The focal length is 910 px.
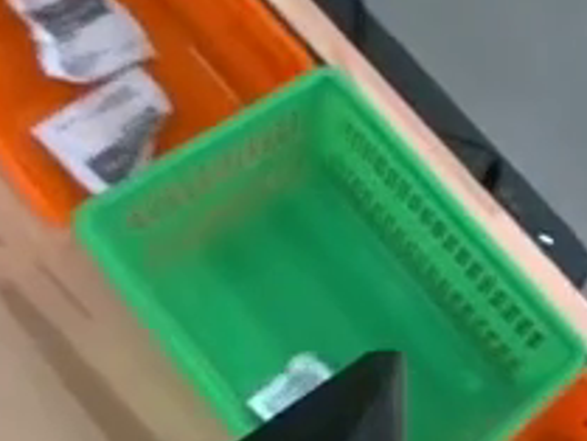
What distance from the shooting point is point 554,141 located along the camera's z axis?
1.406 m

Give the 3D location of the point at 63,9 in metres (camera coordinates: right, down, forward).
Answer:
(-0.095, -0.091, 0.425)

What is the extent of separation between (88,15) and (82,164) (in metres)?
0.073

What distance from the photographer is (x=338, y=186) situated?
39.1 centimetres

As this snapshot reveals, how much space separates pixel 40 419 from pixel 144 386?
37 mm

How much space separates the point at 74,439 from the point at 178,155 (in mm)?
110

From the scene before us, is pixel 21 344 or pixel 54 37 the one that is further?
pixel 54 37

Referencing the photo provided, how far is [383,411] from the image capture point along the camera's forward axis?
0.091 meters

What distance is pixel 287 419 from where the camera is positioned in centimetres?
8.7

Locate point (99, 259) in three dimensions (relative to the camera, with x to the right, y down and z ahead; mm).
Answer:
(-61, 13, 323)

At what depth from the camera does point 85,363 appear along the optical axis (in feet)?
1.202

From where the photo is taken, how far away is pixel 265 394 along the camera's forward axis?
1.160 feet

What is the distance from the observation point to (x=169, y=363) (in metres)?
0.366

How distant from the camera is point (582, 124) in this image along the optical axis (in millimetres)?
1422

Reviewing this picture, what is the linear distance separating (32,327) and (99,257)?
0.066 m

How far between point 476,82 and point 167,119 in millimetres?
1111

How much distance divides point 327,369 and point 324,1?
1.945ft

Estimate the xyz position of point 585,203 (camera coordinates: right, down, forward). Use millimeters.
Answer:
(453, -27, 1360)

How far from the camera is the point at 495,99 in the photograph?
4.710ft
